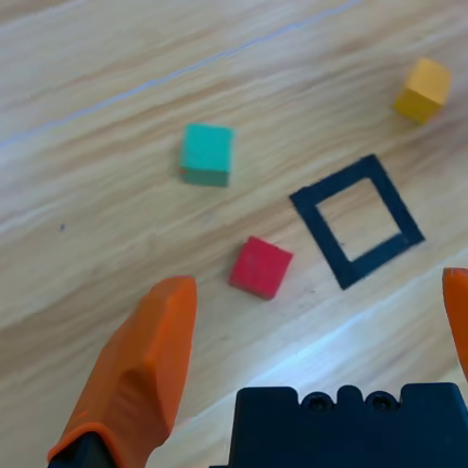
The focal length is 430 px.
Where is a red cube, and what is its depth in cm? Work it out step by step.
Location: (263, 263)
Edges: (250, 293), (270, 244)
Apparent span = √((270 - 250)² + (293 - 244)²) = 53 px
True span ≈ 4.3 cm
Distance from the camera = focal length × true span / apparent span = 430 × 4.3 / 53 = 34.9 cm
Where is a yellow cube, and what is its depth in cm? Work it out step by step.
Location: (421, 100)
Edges: (405, 81), (445, 101)
Apparent span = √((445 - 405)² + (101 - 81)²) = 45 px
True span ≈ 4.3 cm
Distance from the camera = focal length × true span / apparent span = 430 × 4.3 / 45 = 41.1 cm
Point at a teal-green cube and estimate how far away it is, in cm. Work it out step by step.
Location: (206, 147)
Edges: (203, 185), (210, 125)
Apparent span = √((210 - 203)² + (185 - 125)²) = 60 px
True span ≈ 5.3 cm
Distance from the camera = focal length × true span / apparent span = 430 × 5.3 / 60 = 38.0 cm
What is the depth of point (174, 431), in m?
0.35
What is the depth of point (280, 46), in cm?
42.9
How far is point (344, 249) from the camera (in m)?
0.41
